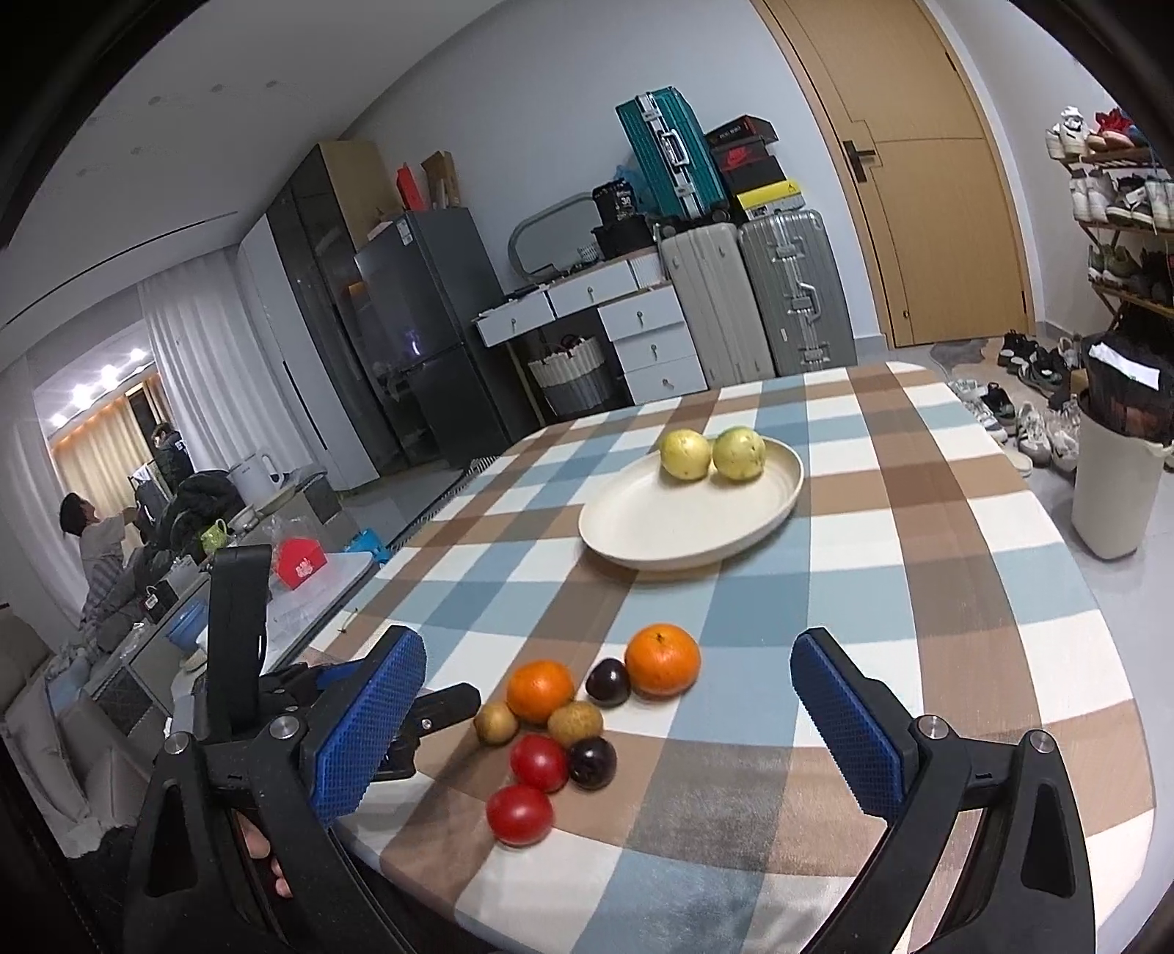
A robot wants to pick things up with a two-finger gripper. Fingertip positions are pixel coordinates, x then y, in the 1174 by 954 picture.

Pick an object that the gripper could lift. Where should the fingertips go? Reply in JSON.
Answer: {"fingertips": [[503, 776], [626, 718]]}

